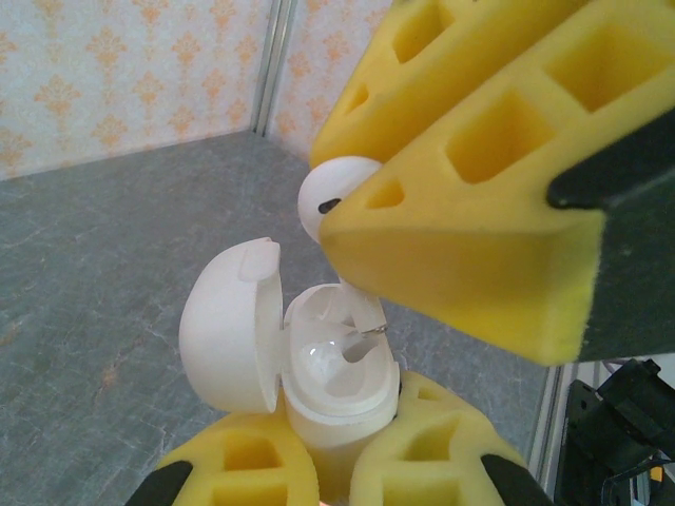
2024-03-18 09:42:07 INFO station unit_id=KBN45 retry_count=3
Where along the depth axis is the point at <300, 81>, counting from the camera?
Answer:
I'd estimate 33.6 in.
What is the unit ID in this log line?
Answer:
The unit ID is KBN45.
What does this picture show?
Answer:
It shows yellow robotic fingers handling a white earbud and its open case above a grey surface.
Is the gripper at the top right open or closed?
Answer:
It is closed on a small white item.
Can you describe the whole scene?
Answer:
Yellow gripper fingers at the top right hold a white earbud next to an open white case, which sits between two more yellow fingers at the bottom. Behind them is a grey, marbled surface that meets a pale wall with an orange floral pattern. Some black equipment is visible at the lower right.
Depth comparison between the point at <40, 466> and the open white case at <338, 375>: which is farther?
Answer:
I'd go with the point at <40, 466>.
